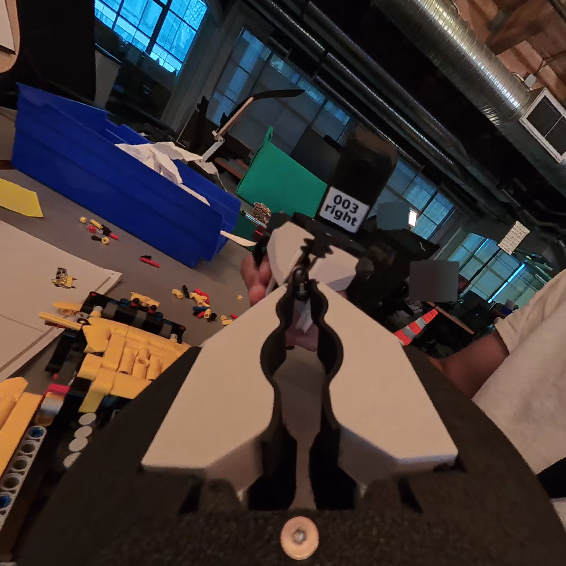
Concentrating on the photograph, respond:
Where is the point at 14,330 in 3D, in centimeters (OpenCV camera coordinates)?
(-19.1, 3.9, 24.6)

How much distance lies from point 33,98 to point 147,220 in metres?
0.180

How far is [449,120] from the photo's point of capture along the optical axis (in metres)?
4.920

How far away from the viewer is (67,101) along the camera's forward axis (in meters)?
0.537

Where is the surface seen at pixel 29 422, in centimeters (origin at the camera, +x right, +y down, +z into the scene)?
(-11.5, 6.7, 15.2)

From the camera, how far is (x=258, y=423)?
0.069m

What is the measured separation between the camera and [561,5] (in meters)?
2.341

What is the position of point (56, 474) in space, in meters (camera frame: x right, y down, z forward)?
(-0.110, 0.096, 0.157)

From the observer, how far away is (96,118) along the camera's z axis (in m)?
0.615

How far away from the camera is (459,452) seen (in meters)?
0.060

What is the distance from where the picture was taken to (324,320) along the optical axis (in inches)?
4.16

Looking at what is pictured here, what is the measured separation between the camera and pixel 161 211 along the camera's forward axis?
0.489 meters

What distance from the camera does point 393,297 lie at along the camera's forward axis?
3.796m
